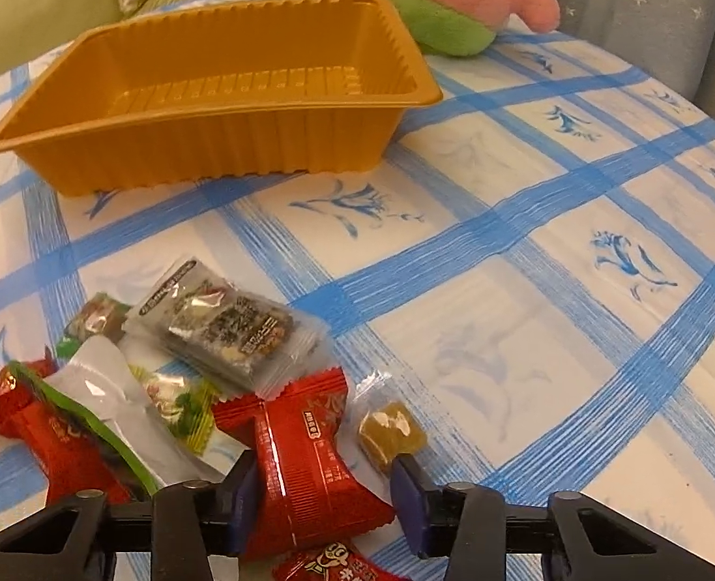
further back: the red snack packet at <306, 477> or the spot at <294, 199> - the spot at <294, 199>
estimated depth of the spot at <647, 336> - 221 mm
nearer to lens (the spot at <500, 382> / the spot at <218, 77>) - the spot at <500, 382>
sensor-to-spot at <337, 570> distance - 125 mm
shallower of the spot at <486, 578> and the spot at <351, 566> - the spot at <486, 578>
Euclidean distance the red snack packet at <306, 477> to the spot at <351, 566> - 32 mm
